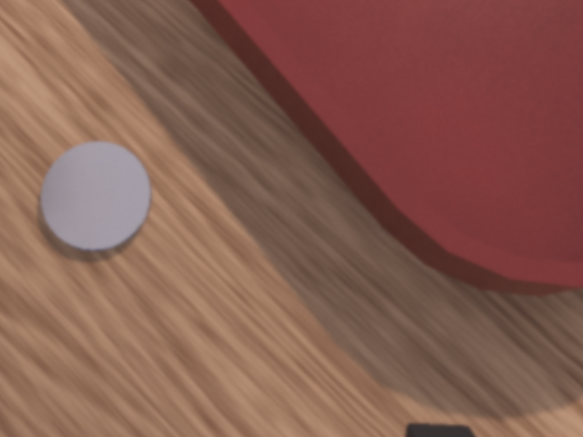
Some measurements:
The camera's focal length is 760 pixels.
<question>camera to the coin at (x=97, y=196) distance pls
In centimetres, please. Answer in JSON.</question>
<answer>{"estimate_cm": 14.3}</answer>
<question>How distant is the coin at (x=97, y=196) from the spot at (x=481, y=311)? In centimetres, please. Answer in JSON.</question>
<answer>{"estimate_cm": 7.5}</answer>
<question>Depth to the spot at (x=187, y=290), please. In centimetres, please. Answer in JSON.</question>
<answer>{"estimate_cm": 14.2}</answer>
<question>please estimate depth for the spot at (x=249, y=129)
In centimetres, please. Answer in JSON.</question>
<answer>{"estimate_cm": 14.9}</answer>
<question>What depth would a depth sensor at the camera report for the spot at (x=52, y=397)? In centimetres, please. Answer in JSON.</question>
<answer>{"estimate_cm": 13.8}</answer>
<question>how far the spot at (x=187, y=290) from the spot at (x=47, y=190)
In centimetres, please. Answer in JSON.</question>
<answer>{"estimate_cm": 3.4}</answer>
